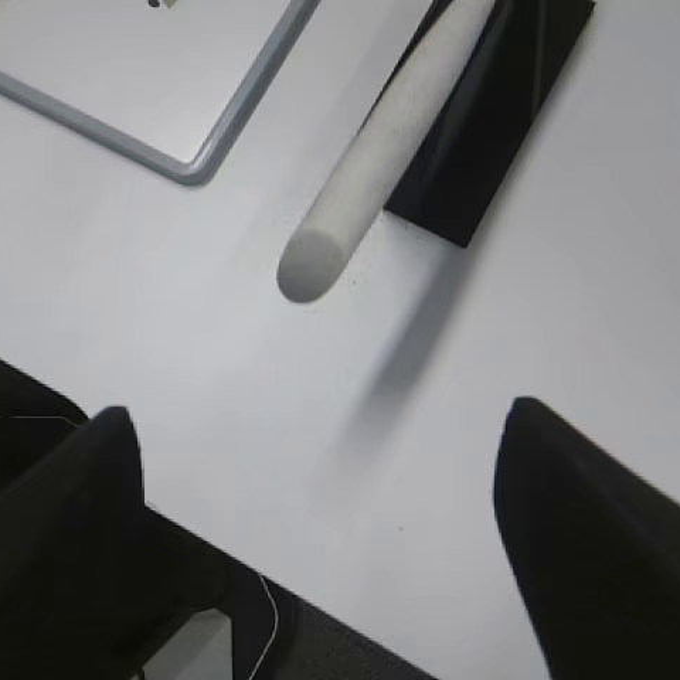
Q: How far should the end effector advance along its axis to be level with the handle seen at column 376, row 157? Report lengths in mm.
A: 101 mm
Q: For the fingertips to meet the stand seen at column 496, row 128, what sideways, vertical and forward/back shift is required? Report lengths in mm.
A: Right by 91 mm / up by 14 mm / forward by 249 mm
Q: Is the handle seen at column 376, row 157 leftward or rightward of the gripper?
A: Right
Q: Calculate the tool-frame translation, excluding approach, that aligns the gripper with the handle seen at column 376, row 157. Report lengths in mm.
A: Right by 18 mm / up by 31 mm
